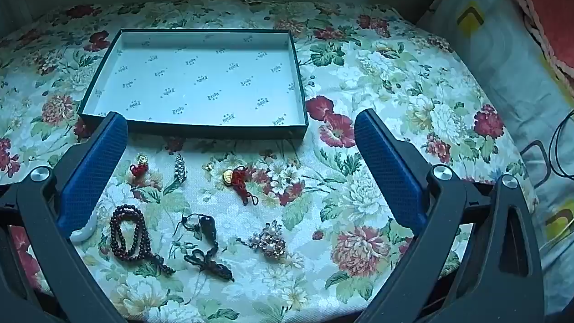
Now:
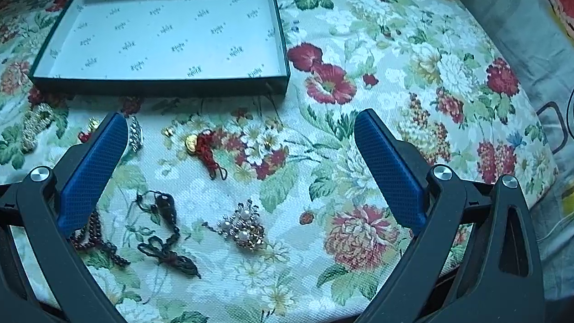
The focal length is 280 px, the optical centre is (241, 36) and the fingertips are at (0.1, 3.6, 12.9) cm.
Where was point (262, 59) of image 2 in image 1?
[284, 110]
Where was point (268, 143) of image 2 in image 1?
[289, 177]
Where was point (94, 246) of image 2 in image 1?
[144, 258]
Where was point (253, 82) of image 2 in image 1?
[278, 129]
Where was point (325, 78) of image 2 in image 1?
[335, 126]
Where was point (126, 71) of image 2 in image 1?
[168, 114]
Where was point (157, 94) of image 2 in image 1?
[197, 135]
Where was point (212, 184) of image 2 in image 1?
[245, 209]
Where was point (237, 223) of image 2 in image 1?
[264, 238]
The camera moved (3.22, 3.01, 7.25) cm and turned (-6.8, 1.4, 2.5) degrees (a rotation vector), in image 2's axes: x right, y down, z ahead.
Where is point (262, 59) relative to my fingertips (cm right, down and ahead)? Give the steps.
Match in image 1: (284, 110)
Lens distortion: too large to triangulate
Depth ≈ 34.7 cm
Right of the camera = (x - centre x) · depth / focal length = (262 - 241) · 34.7 / 280 = 2.6 cm
Down from the camera = (y - centre y) · depth / focal length = (59 - 36) · 34.7 / 280 = 2.9 cm
Offset = (right, down, depth) - fingertips = (2.6, 2.9, 34.7) - (0.1, 3.6, 12.9) = (2.5, -0.7, 21.8) cm
Between the fingers? no
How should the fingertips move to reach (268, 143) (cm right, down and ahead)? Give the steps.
Match in image 1: (289, 177)
Lens distortion: too large to triangulate
Depth ≈ 26.9 cm
Right of the camera ≈ 2.8 cm
Down from the camera ≈ 10.9 cm
Offset = (right, down, depth) - fingertips = (2.8, 10.9, 26.9) - (0.1, 3.6, 12.9) = (2.7, 7.3, 14.0) cm
Between the fingers? no
